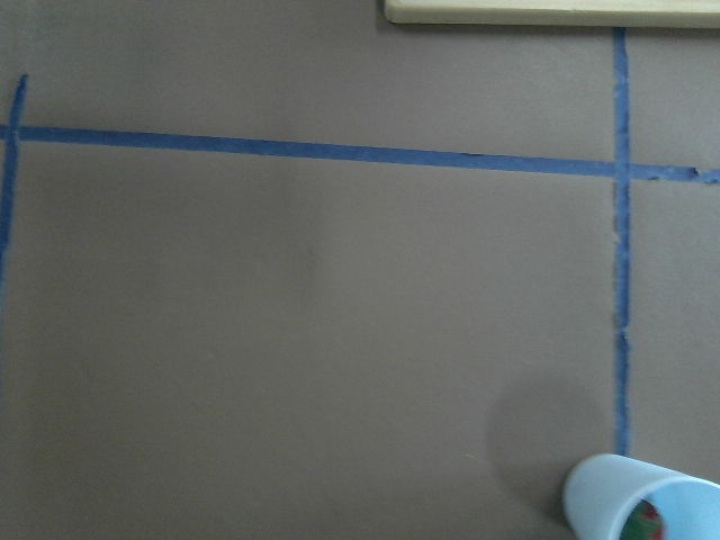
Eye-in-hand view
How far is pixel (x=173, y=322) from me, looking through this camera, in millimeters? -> 336 millimeters.
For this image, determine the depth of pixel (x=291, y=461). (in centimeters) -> 32.8 centimeters.
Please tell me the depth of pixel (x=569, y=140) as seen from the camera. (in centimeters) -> 34.3 centimeters.
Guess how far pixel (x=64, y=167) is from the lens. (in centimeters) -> 34.4 centimeters.
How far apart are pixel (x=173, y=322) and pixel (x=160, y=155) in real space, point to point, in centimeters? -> 11.0 centimeters.
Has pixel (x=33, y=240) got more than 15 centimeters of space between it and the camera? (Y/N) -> Y.
